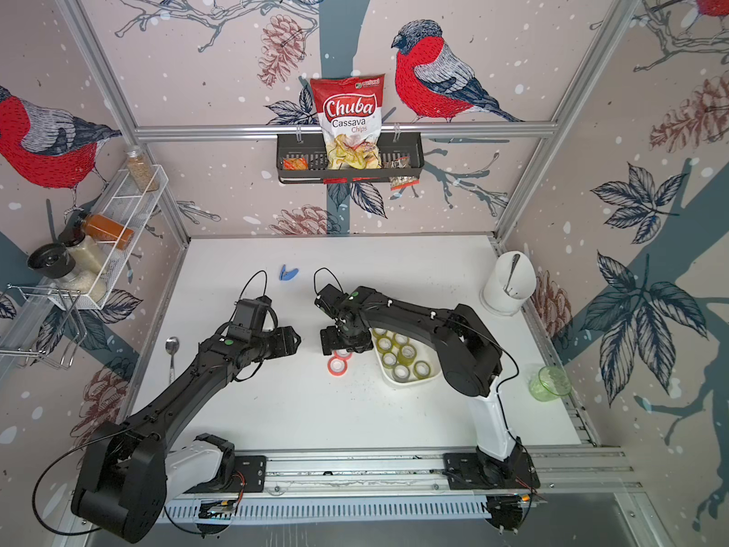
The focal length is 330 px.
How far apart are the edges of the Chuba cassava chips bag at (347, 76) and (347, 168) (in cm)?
21.7
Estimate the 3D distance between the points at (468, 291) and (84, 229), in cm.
105.9
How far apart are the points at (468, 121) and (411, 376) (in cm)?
73.9
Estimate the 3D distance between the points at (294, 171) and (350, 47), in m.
0.333
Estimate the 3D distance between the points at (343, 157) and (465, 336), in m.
0.545
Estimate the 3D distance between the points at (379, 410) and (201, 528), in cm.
46.2
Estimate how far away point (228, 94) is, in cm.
89.6
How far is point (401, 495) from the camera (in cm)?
72.4
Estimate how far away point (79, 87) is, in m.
0.774
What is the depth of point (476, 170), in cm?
110.0
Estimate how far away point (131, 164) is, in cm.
84.8
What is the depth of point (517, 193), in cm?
112.0
